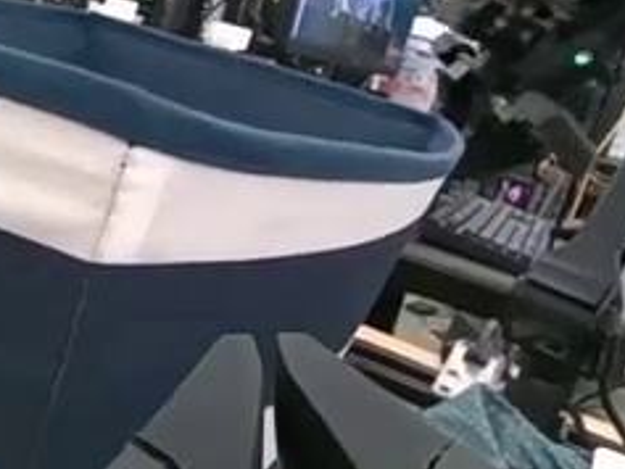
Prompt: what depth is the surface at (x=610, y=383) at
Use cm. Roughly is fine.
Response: 82cm

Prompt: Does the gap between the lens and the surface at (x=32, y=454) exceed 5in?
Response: Yes

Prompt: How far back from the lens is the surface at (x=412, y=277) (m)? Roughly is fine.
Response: 1.16m

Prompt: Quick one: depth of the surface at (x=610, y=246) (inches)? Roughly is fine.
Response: 30in

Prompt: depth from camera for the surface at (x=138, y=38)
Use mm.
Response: 569mm

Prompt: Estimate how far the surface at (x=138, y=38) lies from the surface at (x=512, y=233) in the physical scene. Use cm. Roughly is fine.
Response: 80cm

